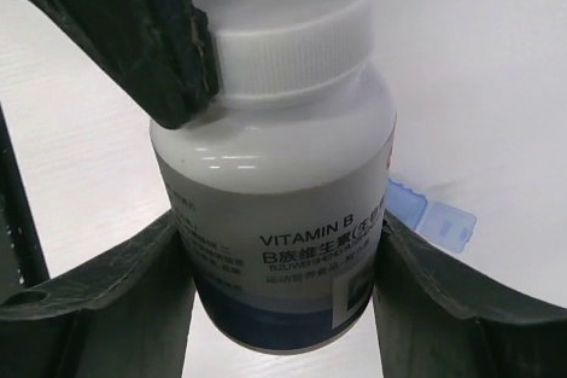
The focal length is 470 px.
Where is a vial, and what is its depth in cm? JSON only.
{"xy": [275, 176], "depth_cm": 8.4}
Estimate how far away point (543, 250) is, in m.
0.359
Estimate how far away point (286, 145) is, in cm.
8.3
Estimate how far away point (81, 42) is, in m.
0.073
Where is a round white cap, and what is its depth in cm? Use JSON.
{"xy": [286, 7], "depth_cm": 7.6}
